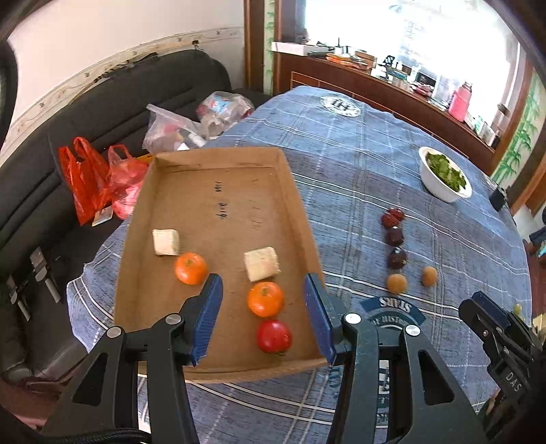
sensor-to-surface at (218,401) distance	145 mm
the surface at (303,119) depth	452 mm
the surface at (205,324) depth estimate	82 mm
camera-to-surface at (327,260) distance	249 mm
